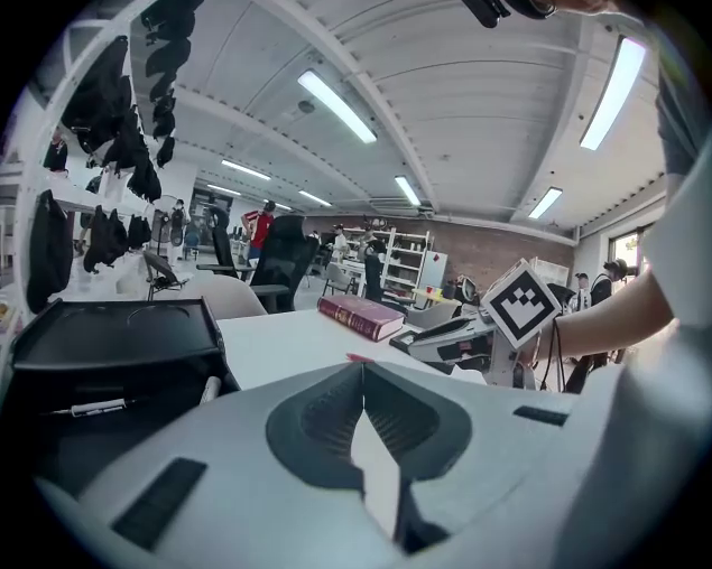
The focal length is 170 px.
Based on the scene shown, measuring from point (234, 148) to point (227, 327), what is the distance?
439.2 cm

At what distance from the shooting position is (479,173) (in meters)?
2.188

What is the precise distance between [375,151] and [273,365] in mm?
3357

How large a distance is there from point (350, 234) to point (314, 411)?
506.7 centimetres

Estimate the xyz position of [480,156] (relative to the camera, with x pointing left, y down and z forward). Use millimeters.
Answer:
(-1856, -1915, 1788)

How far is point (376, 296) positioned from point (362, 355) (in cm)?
140.8

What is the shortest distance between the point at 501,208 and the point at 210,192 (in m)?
7.860

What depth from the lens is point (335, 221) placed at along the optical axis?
502.0 cm

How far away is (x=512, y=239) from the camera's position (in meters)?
3.202

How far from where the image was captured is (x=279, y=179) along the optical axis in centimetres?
399.2

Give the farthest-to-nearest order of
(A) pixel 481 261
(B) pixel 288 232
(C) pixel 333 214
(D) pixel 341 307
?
(C) pixel 333 214
(A) pixel 481 261
(B) pixel 288 232
(D) pixel 341 307

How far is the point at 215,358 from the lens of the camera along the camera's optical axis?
0.137 m

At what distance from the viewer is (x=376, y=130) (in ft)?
6.339

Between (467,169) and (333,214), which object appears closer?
(467,169)

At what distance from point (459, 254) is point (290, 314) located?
14.886ft

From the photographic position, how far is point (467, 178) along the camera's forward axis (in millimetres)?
2488

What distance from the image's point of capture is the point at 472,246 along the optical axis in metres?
3.725

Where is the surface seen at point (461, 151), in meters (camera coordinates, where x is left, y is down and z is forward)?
(-1.573, -1.986, 1.868)

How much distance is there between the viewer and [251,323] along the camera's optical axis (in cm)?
33.4

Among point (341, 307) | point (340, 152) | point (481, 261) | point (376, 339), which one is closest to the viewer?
point (376, 339)

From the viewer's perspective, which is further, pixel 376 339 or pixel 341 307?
pixel 341 307

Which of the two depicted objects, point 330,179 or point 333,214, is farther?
point 333,214

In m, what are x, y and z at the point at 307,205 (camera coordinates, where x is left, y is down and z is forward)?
(1.510, -2.460, 4.875)
